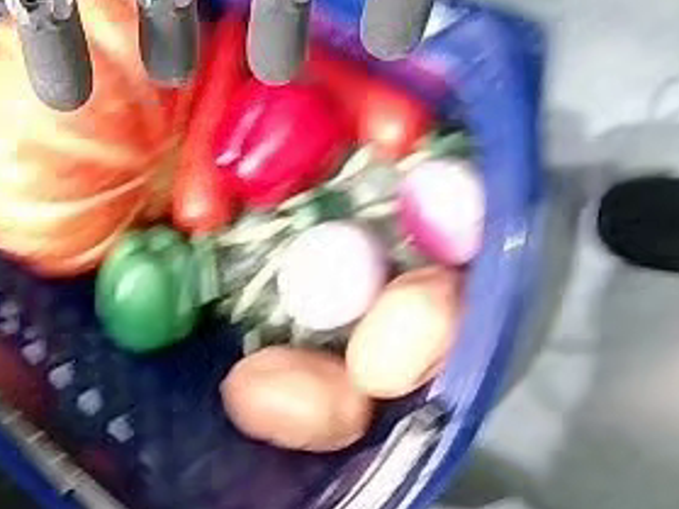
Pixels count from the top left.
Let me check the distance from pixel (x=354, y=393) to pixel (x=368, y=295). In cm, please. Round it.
7 centimeters
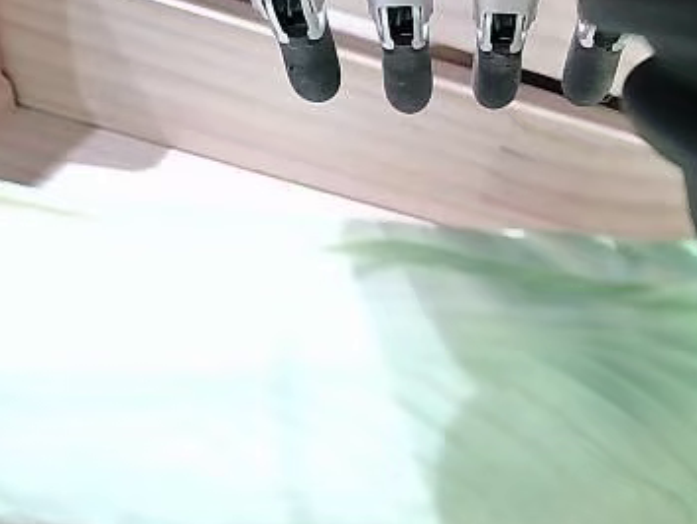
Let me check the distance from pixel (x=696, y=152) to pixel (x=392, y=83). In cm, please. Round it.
13 centimeters
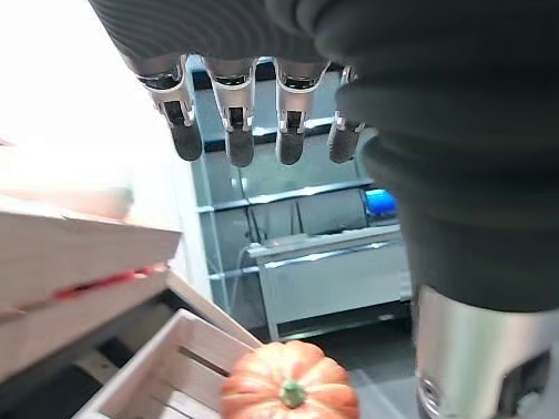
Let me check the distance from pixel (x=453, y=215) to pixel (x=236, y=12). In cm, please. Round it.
6 centimeters
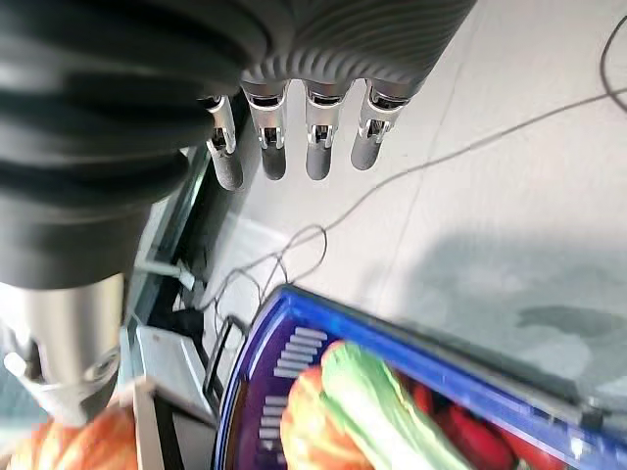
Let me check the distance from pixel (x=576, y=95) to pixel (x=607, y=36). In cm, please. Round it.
12 centimeters
